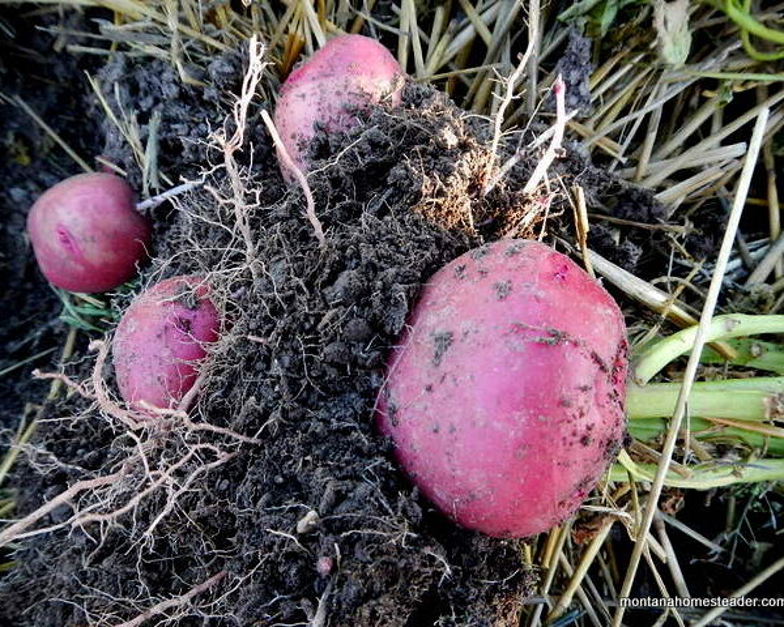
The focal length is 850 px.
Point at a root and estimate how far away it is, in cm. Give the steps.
Position in the image: (237, 145)
Opposite edges: (252, 273), (255, 35)
Size in pixels = sqrt((255 - 252)**2 + (273 - 35)**2) = 238 px
True size ~ 8.6 cm
Distance from the camera = focal length * true size / size in pixels = 850 * 8.6 / 238 = 30.7 cm
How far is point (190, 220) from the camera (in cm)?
34.6
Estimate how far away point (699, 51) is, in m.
0.37
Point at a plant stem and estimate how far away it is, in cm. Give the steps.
Position in the image: (707, 399)
Opposite edges: (626, 402), (783, 393)
Size in pixels = sqrt((783 - 626)**2 + (402 - 393)**2) = 157 px
True size ~ 5.6 cm
Distance from the camera = focal length * true size / size in pixels = 850 * 5.6 / 157 = 30.3 cm
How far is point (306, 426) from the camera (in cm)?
29.6
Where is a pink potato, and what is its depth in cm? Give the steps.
Position in the image: (507, 389)
Opposite edges: (486, 533), (528, 243)
Size in pixels = sqrt((528 - 486)**2 + (533 - 243)**2) = 293 px
True size ~ 9.6 cm
Distance from the camera = focal length * true size / size in pixels = 850 * 9.6 / 293 = 27.8 cm
